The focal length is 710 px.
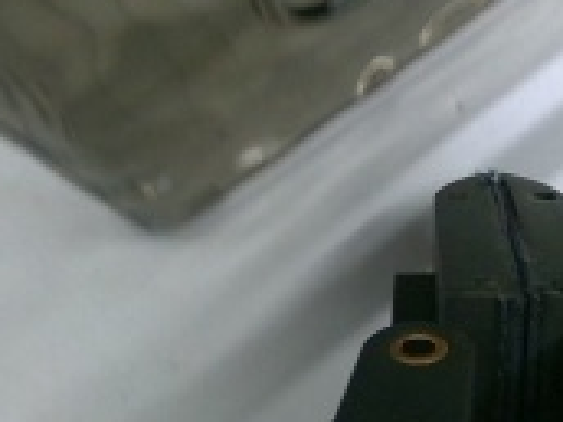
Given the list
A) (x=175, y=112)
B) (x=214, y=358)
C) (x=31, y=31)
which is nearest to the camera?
(x=31, y=31)

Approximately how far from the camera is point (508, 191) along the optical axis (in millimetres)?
89

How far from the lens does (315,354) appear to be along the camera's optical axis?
0.114 meters

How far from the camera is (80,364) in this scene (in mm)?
122

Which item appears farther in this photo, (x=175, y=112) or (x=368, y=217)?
(x=368, y=217)

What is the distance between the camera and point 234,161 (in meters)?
0.116

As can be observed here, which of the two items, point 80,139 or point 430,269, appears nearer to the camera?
point 80,139

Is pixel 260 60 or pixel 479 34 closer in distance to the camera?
pixel 260 60

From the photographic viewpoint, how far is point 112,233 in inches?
5.01

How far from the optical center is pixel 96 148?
0.094 m

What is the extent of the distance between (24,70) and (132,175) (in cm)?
2.9

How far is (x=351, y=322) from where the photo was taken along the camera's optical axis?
4.49 inches

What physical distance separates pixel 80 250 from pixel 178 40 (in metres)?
0.055

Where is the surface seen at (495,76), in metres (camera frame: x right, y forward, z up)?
(0.038, 0.120, 0.024)

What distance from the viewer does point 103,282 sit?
0.411ft

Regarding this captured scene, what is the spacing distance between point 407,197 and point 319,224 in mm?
15

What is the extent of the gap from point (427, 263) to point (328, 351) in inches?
0.83

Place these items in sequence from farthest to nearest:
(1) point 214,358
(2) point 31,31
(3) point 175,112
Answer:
(1) point 214,358 → (3) point 175,112 → (2) point 31,31

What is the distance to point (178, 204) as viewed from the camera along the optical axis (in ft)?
0.385

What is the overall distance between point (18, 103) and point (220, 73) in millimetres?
24

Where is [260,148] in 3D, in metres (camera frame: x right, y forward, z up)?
(-0.003, 0.118, 0.010)

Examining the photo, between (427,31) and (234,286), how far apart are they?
0.053m

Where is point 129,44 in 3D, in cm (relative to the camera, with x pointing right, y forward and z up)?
(-1.6, 8.1, 1.8)
